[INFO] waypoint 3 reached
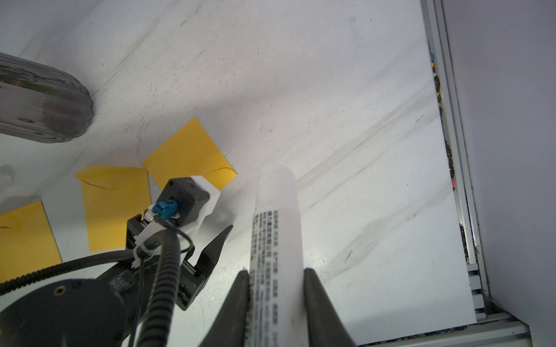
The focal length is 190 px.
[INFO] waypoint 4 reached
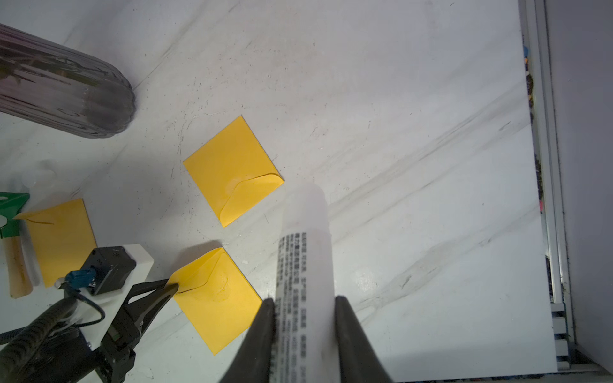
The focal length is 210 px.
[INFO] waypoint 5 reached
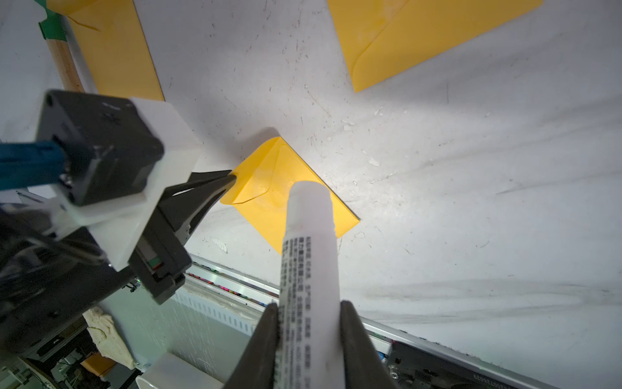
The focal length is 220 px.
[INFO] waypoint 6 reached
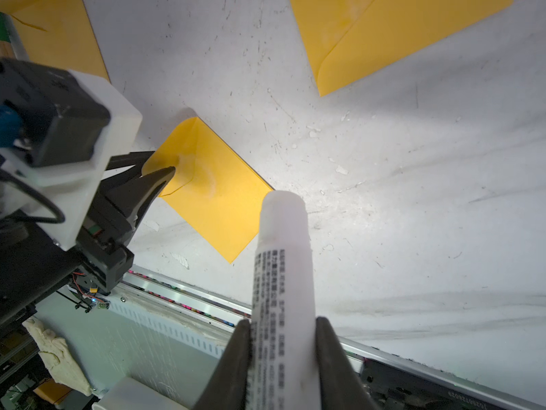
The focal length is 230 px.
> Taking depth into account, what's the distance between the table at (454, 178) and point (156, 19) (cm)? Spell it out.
Twenty-six centimetres.
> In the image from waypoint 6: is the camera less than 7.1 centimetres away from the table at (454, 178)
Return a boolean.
False
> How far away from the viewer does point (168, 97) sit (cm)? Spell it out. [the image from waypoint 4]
Thirty-two centimetres.
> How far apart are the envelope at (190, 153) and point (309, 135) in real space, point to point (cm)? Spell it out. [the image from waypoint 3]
Nineteen centimetres.
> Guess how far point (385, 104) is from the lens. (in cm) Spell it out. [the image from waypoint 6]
Sixteen centimetres.
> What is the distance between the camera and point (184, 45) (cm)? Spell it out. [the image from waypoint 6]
Nineteen centimetres.
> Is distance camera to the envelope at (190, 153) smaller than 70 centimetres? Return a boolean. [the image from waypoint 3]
True
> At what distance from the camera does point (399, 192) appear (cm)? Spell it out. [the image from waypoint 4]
Twenty-nine centimetres.
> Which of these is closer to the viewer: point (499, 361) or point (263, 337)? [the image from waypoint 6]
Point (263, 337).
